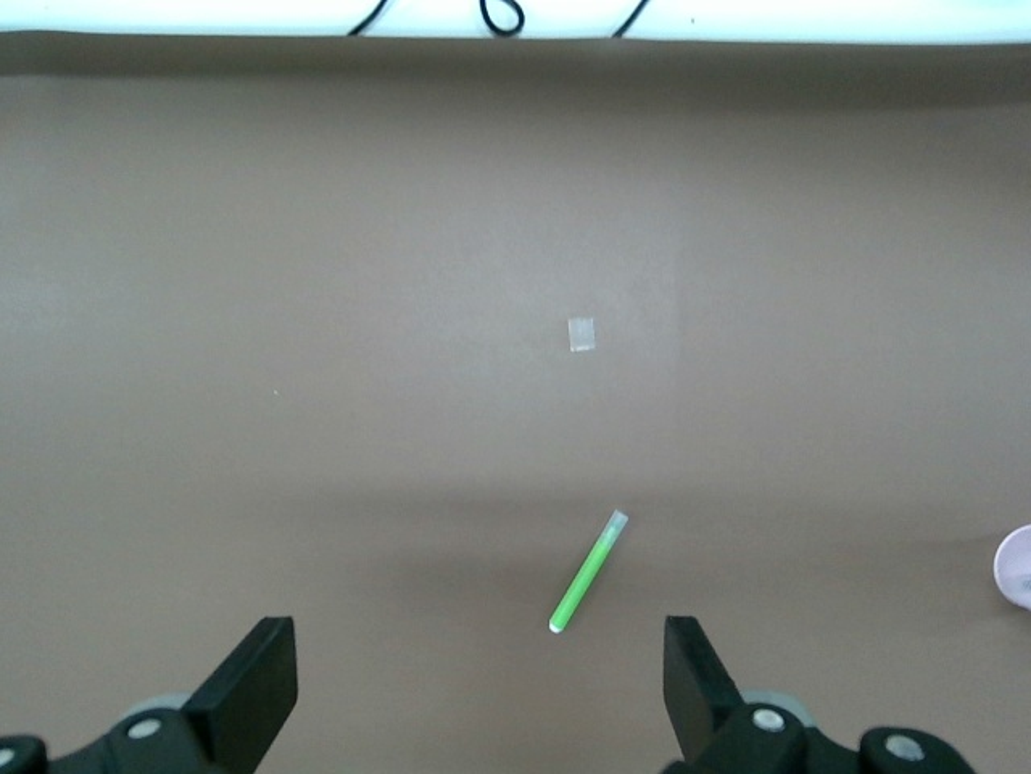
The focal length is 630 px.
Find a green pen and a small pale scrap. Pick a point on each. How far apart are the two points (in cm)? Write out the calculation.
Green pen: pixel (585, 576), depth ≈ 59.2 cm
Small pale scrap: pixel (582, 326), depth ≈ 59.6 cm
Difference across the image ≈ 23.7 cm
Depth difference = 59.6 − 59.2 = 0.4 cm
Straight-line distance = √(difference across the image² + depth difference²) = √(23.7² + 0.4²) = 23.7 cm
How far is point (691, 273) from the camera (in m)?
0.591
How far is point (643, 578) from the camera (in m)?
0.602
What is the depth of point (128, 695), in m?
0.619
